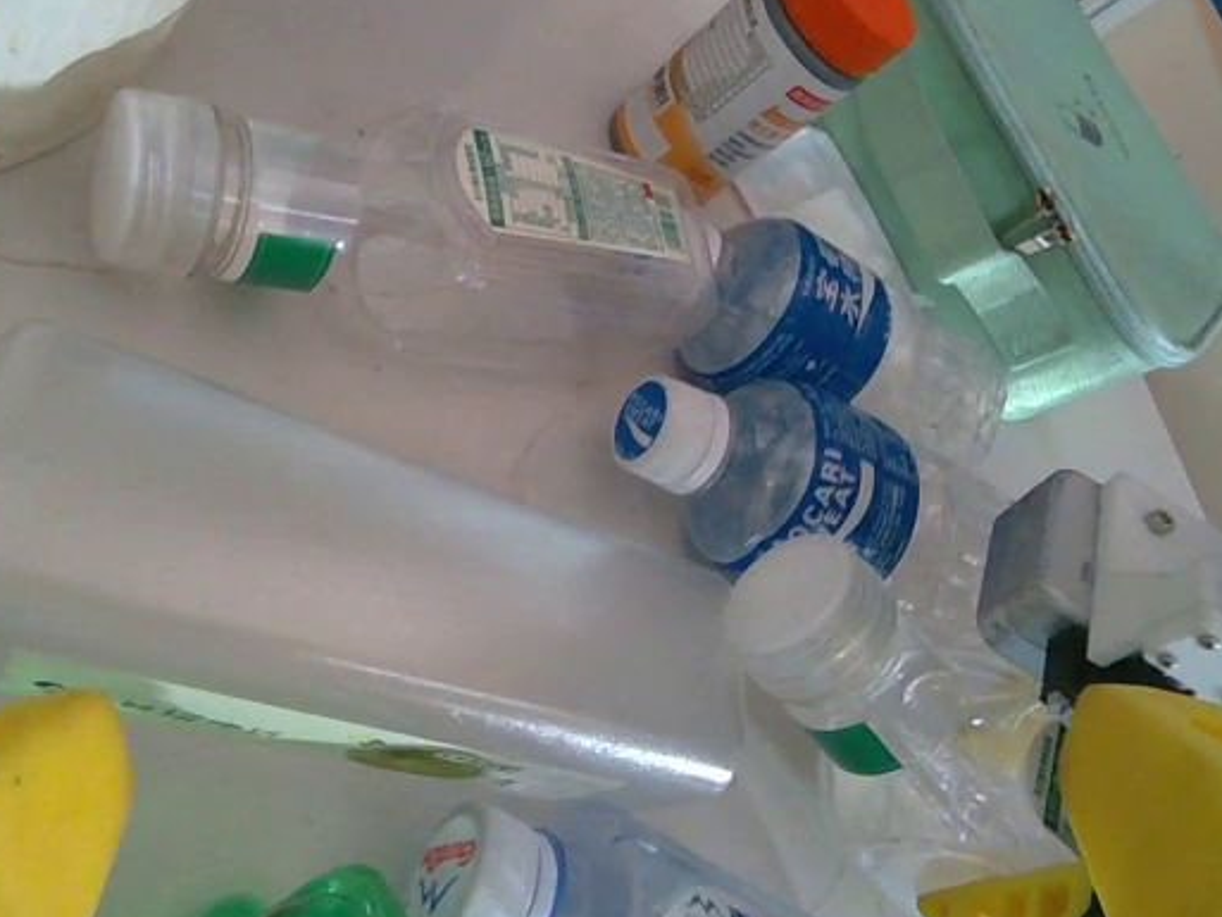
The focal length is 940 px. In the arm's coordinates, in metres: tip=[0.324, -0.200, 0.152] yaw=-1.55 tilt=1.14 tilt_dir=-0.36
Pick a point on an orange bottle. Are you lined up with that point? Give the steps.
Orange bottle: pixel (827, 15)
Where the gripper would land, going straight down: (171, 853)
Offset right in the image ≈ 0.121 m
Offset up in the image ≈ 0.241 m
Image right, in the arm's axes = (cos(yaw), sin(yaw)) = (cos(-1.55), sin(-1.55)) = (0.021, -1.000)
Image up, in the arm's axes = (-sin(yaw), cos(yaw)) = (1.000, 0.021)
Move = offset right × image right + offset up × image up = 0.121 × (0.021, -1.000) + 0.241 × (1.000, 0.021) = (0.244, -0.116) m
Target = tip + move = (0.324, -0.200) + (0.244, -0.116) = (0.568, -0.316) m
Distance to move = √(0.244² + (-0.116)²) = 0.270 m
Lined up (within 0.02 m)? 0.270 ≥ 0.02, so no
